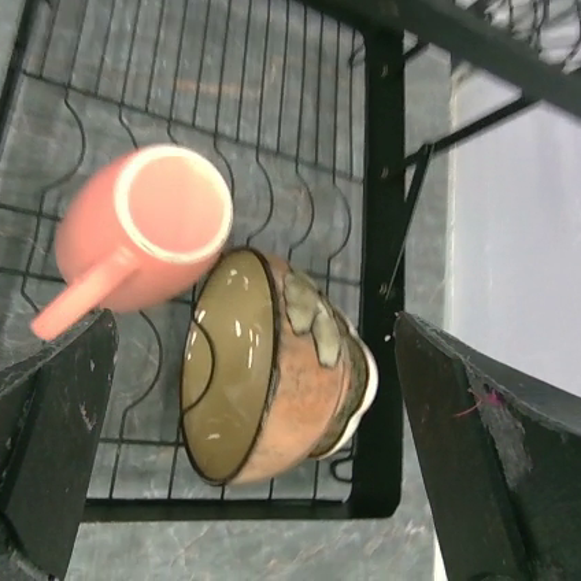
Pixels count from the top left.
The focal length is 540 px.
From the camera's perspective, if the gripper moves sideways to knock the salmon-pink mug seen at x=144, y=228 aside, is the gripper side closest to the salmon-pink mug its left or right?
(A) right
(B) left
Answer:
(B)
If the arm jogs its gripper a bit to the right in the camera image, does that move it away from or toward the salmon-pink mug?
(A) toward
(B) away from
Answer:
(B)
